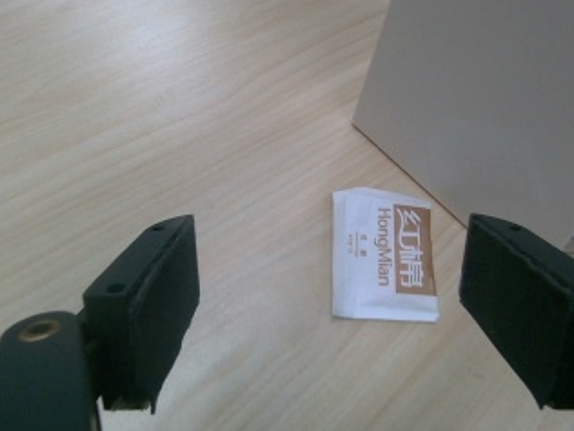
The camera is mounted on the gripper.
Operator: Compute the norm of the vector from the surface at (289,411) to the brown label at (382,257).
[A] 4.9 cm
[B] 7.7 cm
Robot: B
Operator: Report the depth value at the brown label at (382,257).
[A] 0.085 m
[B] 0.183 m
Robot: B
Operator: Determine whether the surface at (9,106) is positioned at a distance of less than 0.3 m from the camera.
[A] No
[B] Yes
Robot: B
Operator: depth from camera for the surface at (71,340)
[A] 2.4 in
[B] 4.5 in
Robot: A
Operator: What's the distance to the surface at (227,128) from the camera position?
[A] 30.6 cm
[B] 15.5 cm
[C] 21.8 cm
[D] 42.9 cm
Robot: C
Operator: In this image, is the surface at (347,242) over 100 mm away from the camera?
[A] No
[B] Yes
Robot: B
